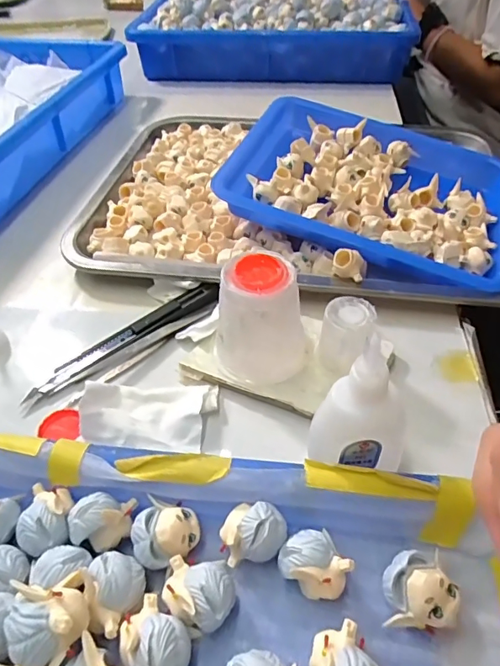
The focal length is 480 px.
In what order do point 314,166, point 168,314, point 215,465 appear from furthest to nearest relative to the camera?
point 314,166
point 168,314
point 215,465

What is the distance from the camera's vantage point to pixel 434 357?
299mm

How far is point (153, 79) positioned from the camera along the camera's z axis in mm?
640

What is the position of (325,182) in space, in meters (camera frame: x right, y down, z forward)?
(0.059, -0.117, 0.370)

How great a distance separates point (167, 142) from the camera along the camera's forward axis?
475mm

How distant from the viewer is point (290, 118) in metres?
0.43

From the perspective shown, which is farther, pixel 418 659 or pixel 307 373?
pixel 307 373

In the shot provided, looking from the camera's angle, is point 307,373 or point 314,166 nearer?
point 307,373

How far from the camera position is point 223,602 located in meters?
0.19

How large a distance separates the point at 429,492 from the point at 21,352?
0.847 ft

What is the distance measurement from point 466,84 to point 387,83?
1.001 feet

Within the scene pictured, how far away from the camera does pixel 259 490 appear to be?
0.22m

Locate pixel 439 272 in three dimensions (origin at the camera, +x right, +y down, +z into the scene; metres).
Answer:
(0.126, -0.040, 0.316)

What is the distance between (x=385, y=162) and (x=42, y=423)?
12.46 inches

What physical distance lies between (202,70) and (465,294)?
0.48m

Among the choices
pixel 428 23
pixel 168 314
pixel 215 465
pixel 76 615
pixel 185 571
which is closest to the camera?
pixel 76 615

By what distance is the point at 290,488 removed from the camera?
0.22m

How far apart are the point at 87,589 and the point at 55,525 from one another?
3.4 centimetres

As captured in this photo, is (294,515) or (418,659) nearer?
(418,659)

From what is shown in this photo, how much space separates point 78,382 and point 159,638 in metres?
0.16

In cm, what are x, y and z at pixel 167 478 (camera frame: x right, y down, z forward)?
(-3.7, 6.5, 22.0)

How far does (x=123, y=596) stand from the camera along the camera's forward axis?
0.20 meters

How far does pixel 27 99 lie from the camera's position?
49.5 centimetres
